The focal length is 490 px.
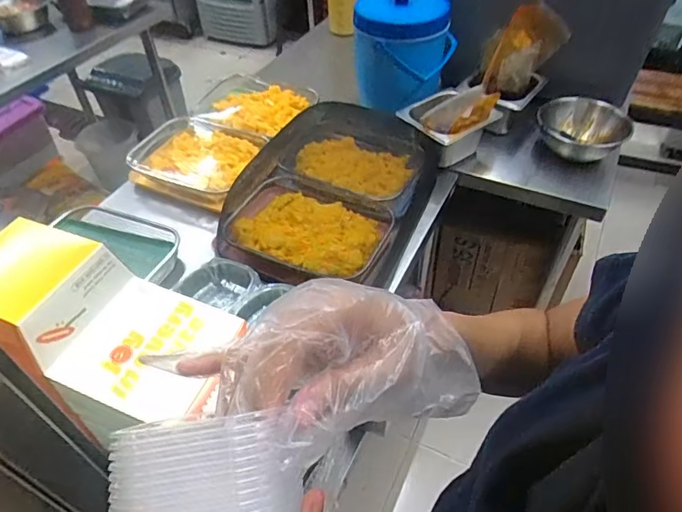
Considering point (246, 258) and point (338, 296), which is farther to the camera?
point (246, 258)

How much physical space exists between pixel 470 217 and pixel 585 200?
24.6 centimetres

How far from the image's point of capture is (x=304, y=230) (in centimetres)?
87.3

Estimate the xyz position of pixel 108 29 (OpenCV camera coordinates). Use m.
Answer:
(-0.717, -0.697, 1.500)

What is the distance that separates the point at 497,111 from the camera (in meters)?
1.089

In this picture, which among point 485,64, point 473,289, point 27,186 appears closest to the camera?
point 485,64

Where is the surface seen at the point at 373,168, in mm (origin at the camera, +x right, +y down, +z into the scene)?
(69, -182, 1019)

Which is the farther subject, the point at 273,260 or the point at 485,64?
the point at 485,64

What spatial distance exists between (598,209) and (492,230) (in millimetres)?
232

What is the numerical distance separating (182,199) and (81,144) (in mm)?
1152

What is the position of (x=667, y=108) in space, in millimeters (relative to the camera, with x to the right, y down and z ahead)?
(1404, -632, 2092)

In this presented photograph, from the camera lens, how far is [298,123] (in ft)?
3.538

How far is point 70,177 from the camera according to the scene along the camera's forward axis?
185.0 cm

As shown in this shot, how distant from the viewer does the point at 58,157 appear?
6.844 ft

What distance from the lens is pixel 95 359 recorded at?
14.77 inches

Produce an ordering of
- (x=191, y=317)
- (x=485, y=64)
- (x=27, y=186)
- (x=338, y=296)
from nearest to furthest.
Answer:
(x=338, y=296) → (x=191, y=317) → (x=485, y=64) → (x=27, y=186)

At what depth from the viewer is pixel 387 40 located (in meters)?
1.051

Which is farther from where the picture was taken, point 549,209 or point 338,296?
point 549,209

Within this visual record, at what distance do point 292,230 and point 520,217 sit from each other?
0.572 metres

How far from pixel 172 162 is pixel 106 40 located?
83.3cm

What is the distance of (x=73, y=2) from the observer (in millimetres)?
1415

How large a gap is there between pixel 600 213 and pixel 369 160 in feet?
1.681

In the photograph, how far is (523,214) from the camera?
3.712 feet
